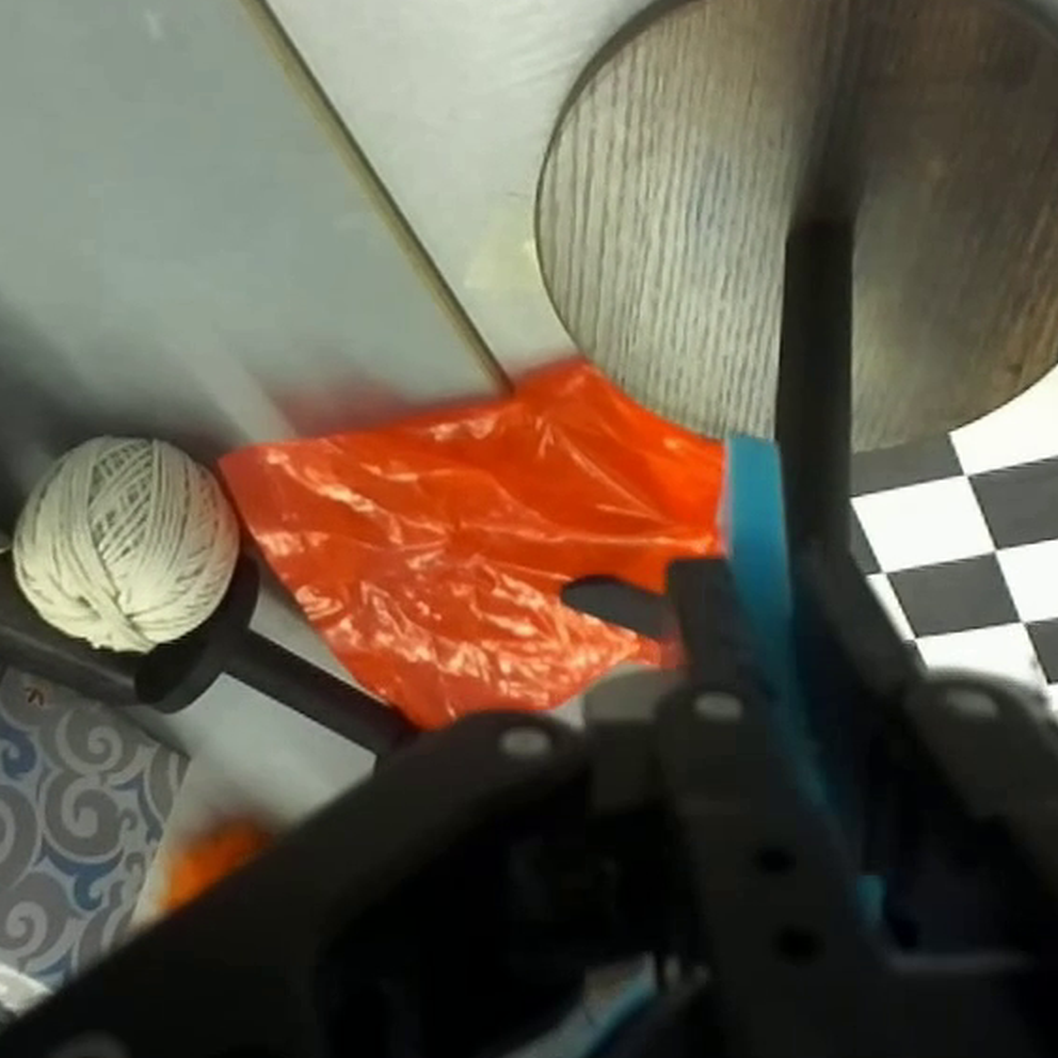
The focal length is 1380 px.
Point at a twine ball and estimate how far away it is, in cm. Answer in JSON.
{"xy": [123, 550], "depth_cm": 48.6}
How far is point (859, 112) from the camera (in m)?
0.371
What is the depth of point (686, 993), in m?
0.092
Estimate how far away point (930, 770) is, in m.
0.119
